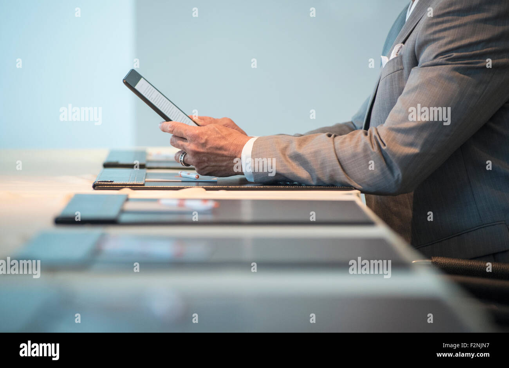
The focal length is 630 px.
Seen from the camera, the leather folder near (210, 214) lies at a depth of 70 cm.
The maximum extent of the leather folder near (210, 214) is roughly 34 cm.
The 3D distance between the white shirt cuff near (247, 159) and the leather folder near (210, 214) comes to 17 cm.
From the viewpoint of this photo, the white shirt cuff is 86 cm away.
